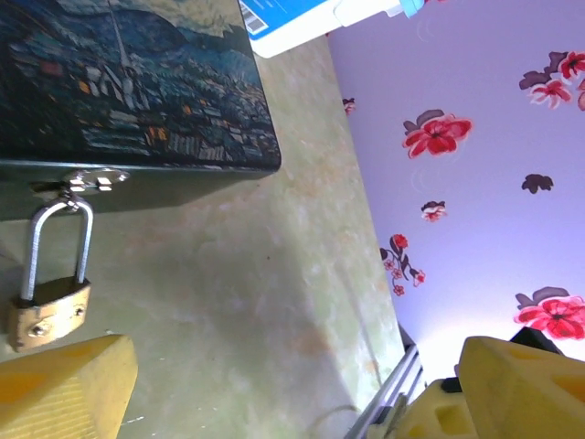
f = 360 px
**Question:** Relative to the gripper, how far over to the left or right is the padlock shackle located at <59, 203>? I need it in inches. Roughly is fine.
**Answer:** 3 inches left

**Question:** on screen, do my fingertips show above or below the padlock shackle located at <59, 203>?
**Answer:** below

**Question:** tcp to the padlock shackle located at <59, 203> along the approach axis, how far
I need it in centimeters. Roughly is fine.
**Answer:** 5 centimeters

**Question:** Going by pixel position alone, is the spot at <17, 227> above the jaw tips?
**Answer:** yes

